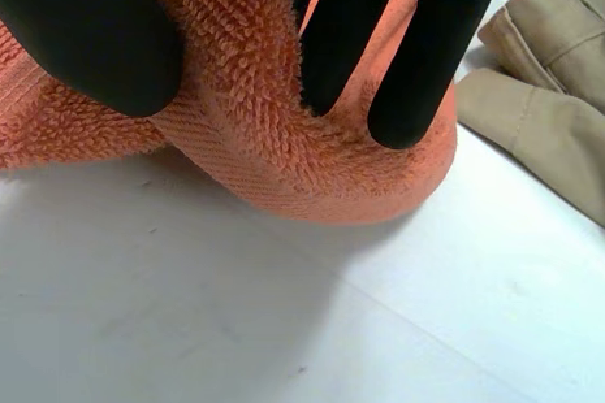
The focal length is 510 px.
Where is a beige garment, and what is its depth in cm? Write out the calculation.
Location: (565, 142)
Opposite edges: (545, 183), (598, 112)
Span in pixels = sqrt((598 - 545)**2 + (183 - 112)**2) = 89 px
Real span ~ 3.7 cm
Depth = focal length * real span / span in pixels = 510 * 3.7 / 89 = 21.2 cm
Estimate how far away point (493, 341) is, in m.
0.151
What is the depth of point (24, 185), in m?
0.128
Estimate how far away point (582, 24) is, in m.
0.240
